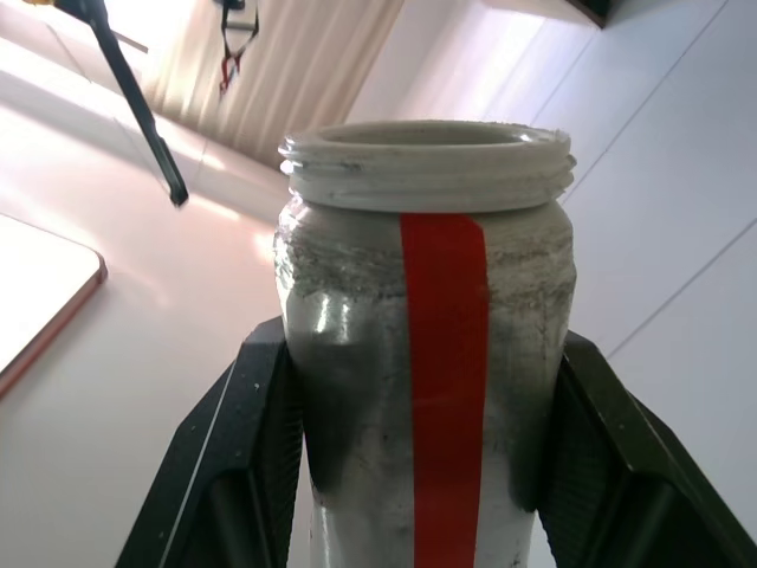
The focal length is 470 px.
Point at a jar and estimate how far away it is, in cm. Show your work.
Pixel: (355, 355)
Endpoints: (288, 344), (564, 344)
Span in pixels = 564 − 288 = 276 px
Actual span ≈ 4.2 cm
Depth = focal length × actual span ÷ span in pixels = 470 × 4.2 ÷ 276 = 7.2 cm
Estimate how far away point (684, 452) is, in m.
0.062
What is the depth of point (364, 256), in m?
0.063
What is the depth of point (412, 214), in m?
0.062
